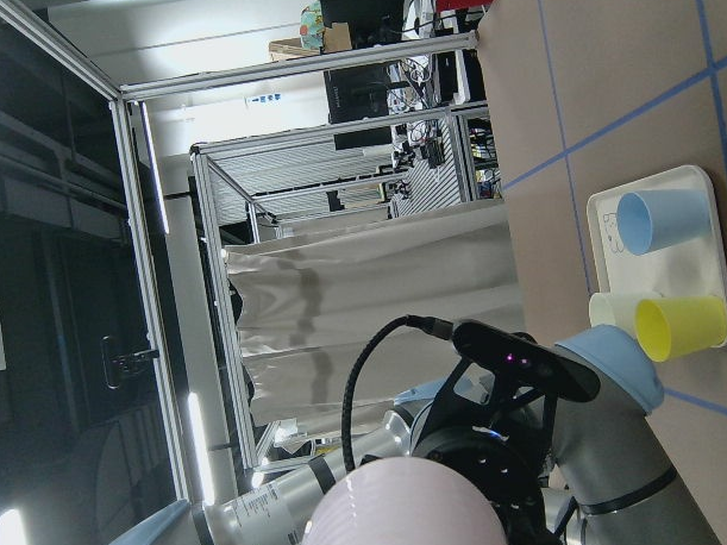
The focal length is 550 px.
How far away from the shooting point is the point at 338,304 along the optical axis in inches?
78.47

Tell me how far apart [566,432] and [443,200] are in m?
1.948

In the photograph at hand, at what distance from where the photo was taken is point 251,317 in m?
1.969

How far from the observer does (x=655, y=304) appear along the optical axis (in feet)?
2.123

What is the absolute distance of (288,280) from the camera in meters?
1.974

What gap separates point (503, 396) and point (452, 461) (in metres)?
0.056

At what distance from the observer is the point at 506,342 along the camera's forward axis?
34.0cm

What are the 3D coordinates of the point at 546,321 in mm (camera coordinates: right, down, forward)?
(414, 112, 1246)

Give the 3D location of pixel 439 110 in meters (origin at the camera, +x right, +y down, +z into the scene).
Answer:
(0.276, -0.590, 2.005)

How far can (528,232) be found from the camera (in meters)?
1.263

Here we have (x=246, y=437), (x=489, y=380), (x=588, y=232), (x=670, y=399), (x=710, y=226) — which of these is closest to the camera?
(x=489, y=380)

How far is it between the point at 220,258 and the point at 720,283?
1.624 meters

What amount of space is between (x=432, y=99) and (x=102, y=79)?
4.374 feet

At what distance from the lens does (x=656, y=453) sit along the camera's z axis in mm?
406

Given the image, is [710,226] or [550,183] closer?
[710,226]

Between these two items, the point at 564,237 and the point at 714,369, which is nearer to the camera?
the point at 714,369

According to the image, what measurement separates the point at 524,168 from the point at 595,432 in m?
0.906

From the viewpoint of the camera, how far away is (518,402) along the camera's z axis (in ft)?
1.136

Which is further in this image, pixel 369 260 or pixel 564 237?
pixel 369 260

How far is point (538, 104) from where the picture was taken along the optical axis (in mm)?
1087

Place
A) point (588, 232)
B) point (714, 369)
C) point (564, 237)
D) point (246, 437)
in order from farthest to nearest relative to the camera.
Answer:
1. point (246, 437)
2. point (564, 237)
3. point (588, 232)
4. point (714, 369)

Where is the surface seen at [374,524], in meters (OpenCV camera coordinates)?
(0.004, 0.098, 0.213)
